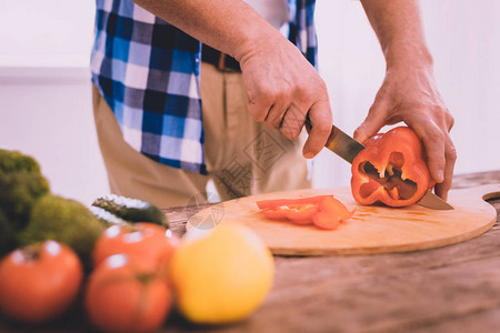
the lemon measured width: 7.1 centimeters
gripper opening for the red bell pepper at (389, 168): 9.0 centimeters
estimated depth of the lemon: 49.4 centimeters
physical length of the tomato at (137, 243): 5.8 centimeters
the red bell pepper at (389, 168) depth value: 85.8 centimeters
range to the tomato at (137, 243): 52.0 centimeters
